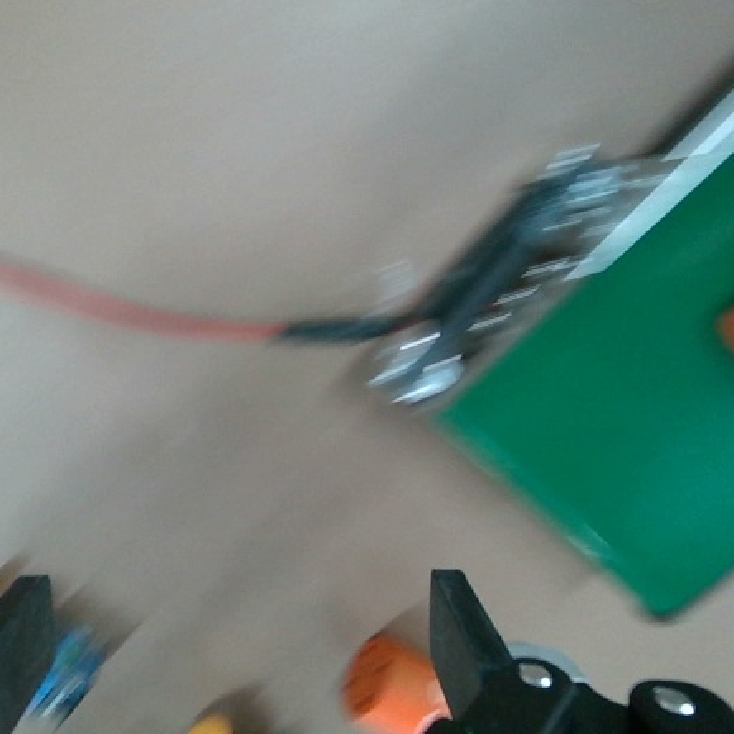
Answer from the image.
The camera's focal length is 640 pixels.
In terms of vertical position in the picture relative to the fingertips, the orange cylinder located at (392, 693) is further down.
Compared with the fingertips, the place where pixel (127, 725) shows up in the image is lower.
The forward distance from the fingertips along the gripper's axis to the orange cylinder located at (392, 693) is 15.4 centimetres.
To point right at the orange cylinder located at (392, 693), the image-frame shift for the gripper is down.
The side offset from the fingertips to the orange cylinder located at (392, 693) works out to 6.5 centimetres right.
